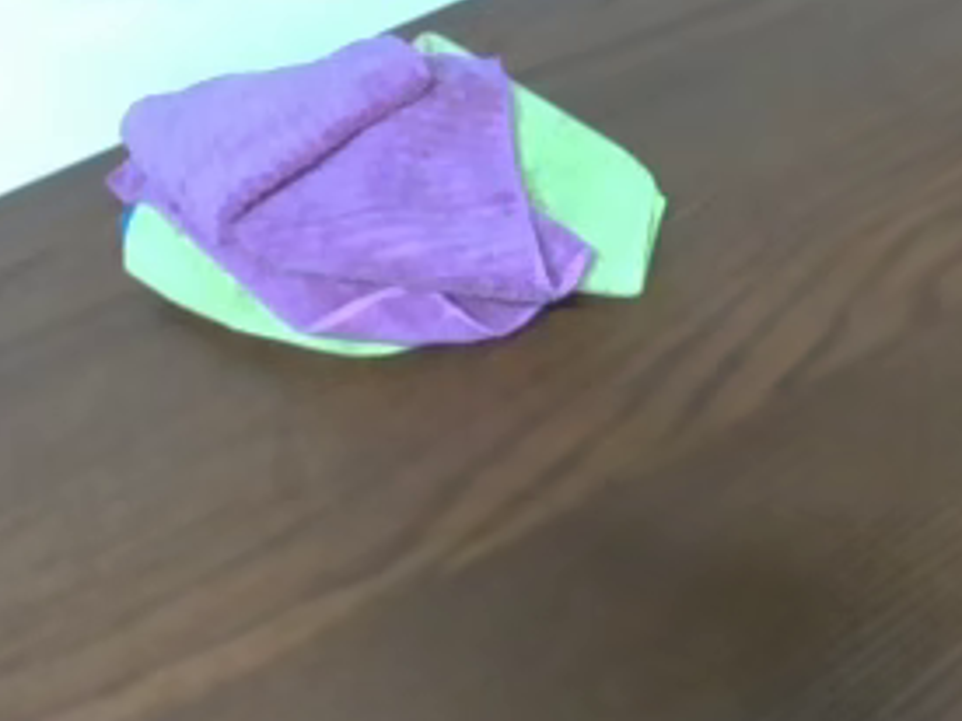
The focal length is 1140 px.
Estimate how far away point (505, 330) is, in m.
0.465
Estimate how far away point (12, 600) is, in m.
0.429
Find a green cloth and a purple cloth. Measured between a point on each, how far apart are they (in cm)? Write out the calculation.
Green cloth: at (592, 190), depth: about 48.4 cm
Purple cloth: at (330, 166), depth: about 45.6 cm
Gap in the image plane: about 10.5 cm
Depth gap = 48.4 - 45.6 = 2.8 cm
Distance = sqrt(gap in the image plane^2 + depth gap^2) = sqrt(10.5^2 + 2.8^2) = 10.9 cm
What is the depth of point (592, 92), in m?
0.574
